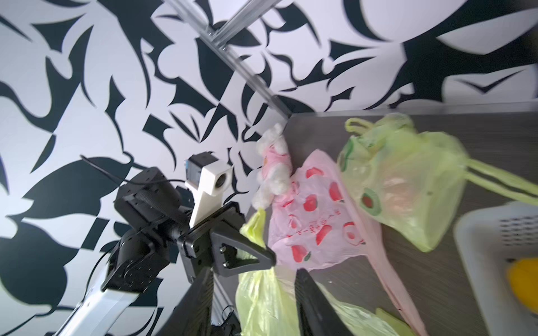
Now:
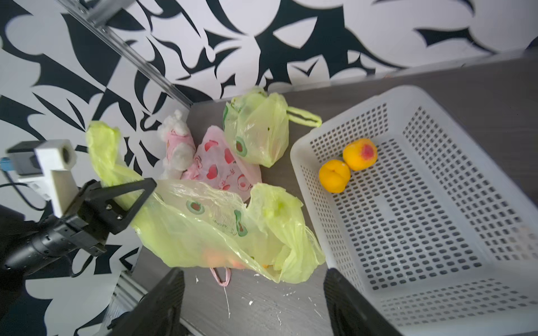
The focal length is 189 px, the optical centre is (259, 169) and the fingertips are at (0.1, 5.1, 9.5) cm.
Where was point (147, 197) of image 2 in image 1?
[258, 269]
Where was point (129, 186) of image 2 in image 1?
[251, 247]
